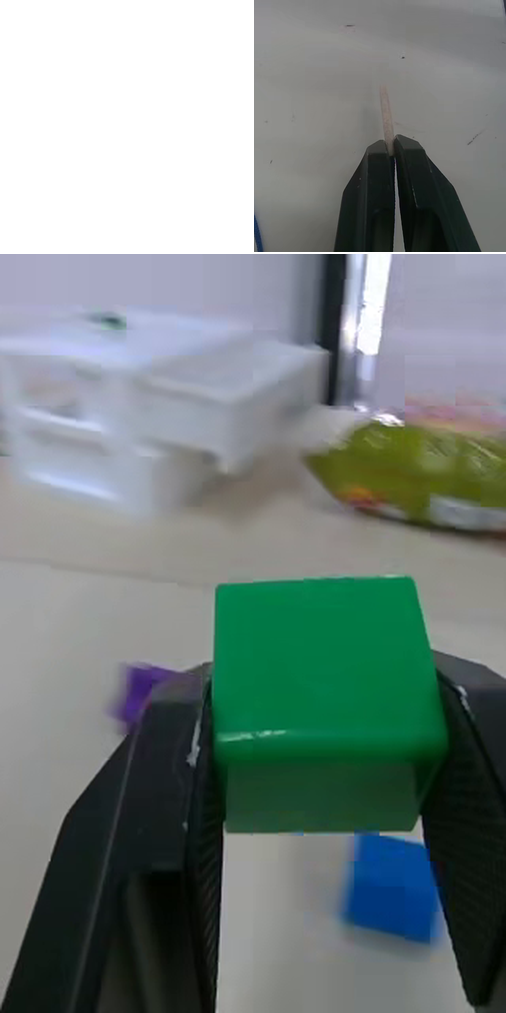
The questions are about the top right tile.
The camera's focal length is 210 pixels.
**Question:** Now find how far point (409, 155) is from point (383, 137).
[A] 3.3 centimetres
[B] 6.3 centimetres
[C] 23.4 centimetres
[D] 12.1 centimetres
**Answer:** B

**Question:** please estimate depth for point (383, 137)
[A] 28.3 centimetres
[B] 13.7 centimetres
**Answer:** B

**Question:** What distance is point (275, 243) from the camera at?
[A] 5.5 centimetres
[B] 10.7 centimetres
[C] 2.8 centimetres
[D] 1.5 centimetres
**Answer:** B

